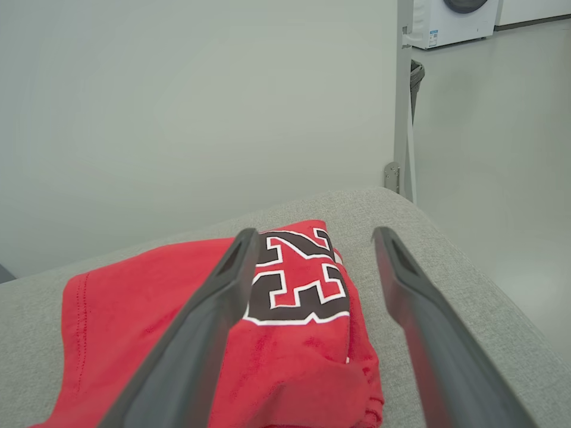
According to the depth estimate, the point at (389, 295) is 8.6 centimetres from the camera.
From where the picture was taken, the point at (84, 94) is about 47.3 centimetres away.
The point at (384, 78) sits 50.0 centimetres from the camera.
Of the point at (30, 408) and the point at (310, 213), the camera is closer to the point at (30, 408).
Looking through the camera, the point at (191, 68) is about 46.7 centimetres away.
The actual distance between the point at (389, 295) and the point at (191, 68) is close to 49.1 centimetres.
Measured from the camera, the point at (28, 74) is 44.6 centimetres away.
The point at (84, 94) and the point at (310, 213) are 42.0 centimetres apart.
